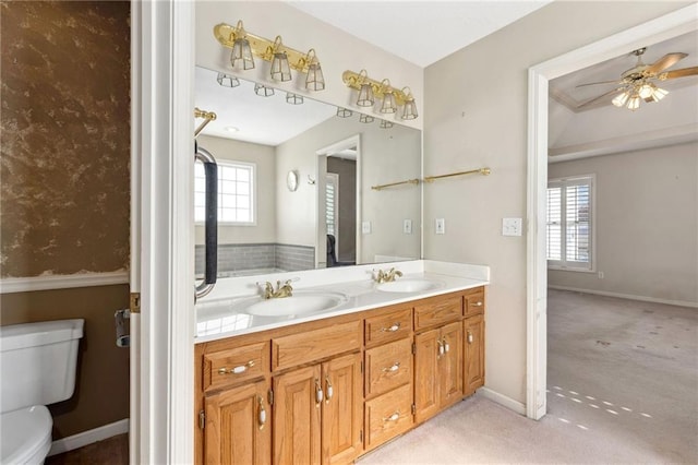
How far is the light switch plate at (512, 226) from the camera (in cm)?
207.2
